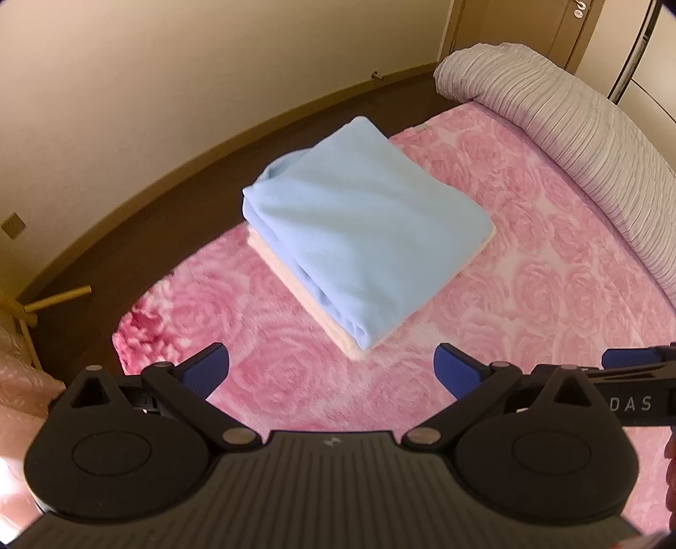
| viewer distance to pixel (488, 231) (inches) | 15.4 |
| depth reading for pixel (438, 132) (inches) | 23.1 |
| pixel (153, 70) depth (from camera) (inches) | 28.6 |
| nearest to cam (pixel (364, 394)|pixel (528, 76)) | pixel (364, 394) |
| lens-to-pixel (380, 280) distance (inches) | 12.0 |
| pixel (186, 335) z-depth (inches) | 13.6 |
